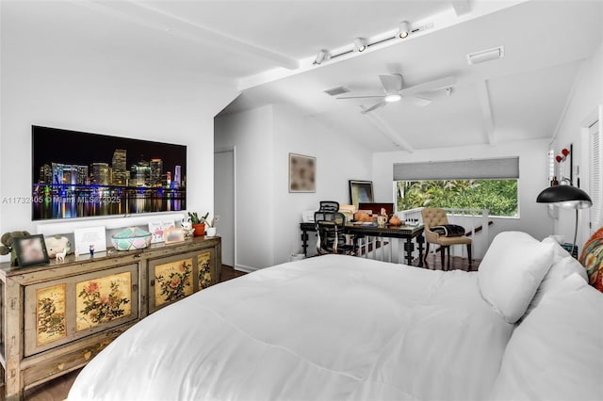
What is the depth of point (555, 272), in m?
1.218
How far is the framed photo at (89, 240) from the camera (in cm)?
253.0
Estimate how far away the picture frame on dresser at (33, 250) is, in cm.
208.4
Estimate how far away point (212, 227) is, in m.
3.348
